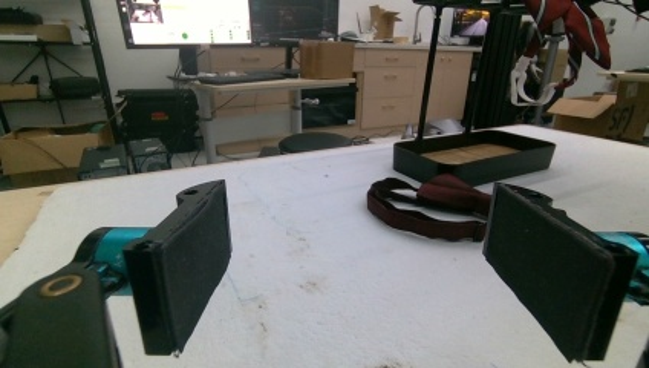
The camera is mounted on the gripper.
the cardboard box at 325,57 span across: 0.170 m.
